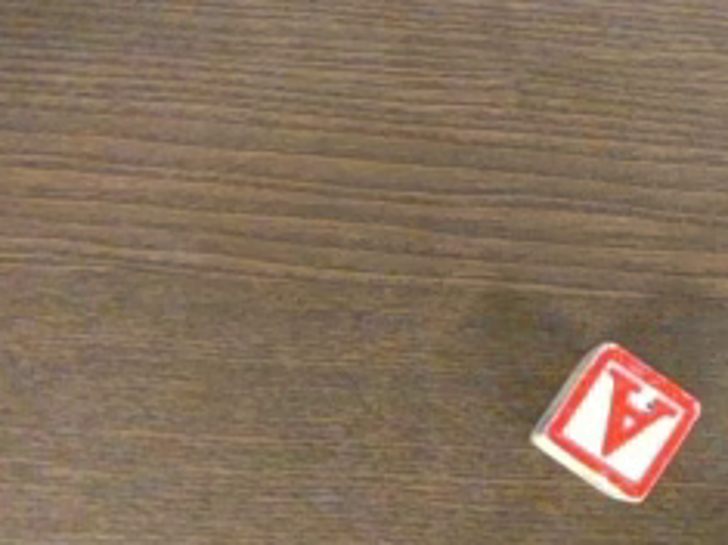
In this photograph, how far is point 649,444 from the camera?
0.788 feet

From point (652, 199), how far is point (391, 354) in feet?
0.284

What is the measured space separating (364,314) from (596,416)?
0.074m

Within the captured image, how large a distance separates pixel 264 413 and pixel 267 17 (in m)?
0.113

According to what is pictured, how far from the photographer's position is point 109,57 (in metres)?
0.301

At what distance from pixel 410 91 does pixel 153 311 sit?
9.5 cm

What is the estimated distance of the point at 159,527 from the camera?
275mm

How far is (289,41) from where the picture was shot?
299mm

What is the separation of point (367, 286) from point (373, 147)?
0.131 feet

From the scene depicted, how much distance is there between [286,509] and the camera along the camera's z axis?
273 mm

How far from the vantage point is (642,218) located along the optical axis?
0.283 metres

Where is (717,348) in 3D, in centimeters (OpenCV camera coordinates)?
(10.0, 2.1, 27.5)

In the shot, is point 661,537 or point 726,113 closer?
point 661,537

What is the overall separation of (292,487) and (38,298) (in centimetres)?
8.7

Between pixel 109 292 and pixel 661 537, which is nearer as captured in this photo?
pixel 661 537

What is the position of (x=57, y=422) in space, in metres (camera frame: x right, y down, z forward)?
(-0.082, 0.041, 0.282)

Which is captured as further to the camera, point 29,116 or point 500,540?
point 29,116

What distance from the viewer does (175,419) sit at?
28.0 cm

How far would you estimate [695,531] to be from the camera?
0.265 meters

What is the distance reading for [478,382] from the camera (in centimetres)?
27.7

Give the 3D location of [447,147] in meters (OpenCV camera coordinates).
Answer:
(0.025, -0.035, 0.291)
